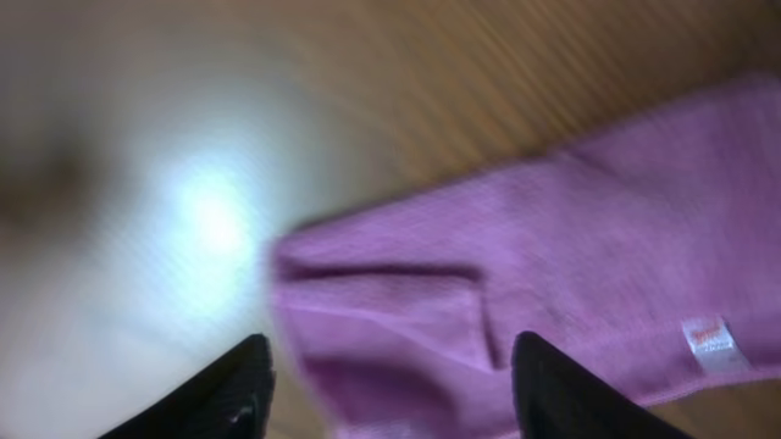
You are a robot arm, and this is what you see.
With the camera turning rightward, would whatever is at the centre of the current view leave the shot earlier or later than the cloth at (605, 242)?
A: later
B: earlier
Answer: B
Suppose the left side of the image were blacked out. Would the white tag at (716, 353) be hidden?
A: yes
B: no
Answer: B
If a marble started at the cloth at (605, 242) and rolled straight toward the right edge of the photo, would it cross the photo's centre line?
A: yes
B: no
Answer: B
